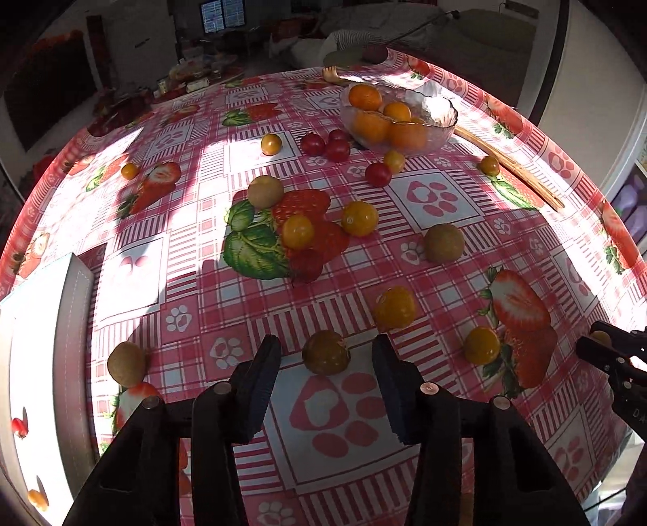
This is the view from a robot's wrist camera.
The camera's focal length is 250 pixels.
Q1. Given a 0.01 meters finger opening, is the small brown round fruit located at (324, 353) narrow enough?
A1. no

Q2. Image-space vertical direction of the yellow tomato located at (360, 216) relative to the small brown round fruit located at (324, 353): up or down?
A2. up

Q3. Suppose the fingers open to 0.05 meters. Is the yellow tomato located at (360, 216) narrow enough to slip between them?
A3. yes

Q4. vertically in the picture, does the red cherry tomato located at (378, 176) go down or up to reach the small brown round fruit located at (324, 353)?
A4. down

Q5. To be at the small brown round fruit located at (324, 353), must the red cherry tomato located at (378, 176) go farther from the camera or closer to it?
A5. closer

